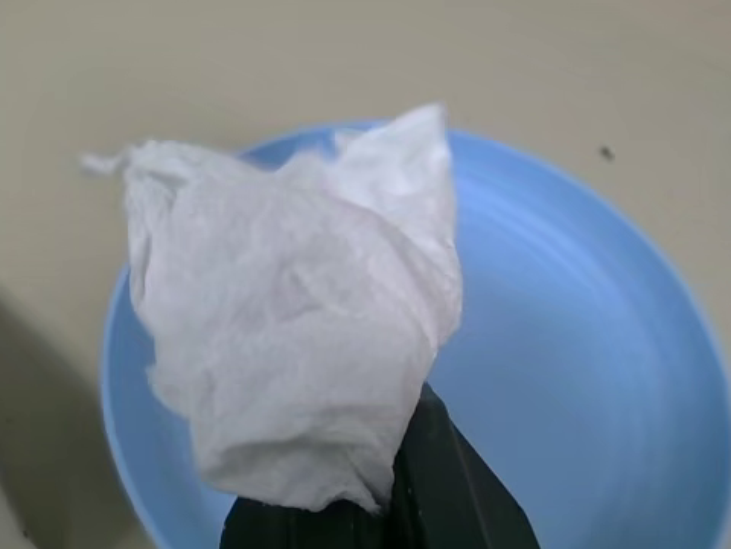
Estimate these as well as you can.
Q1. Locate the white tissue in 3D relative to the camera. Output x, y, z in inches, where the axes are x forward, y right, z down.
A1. (2.7, 0.0, -0.3)

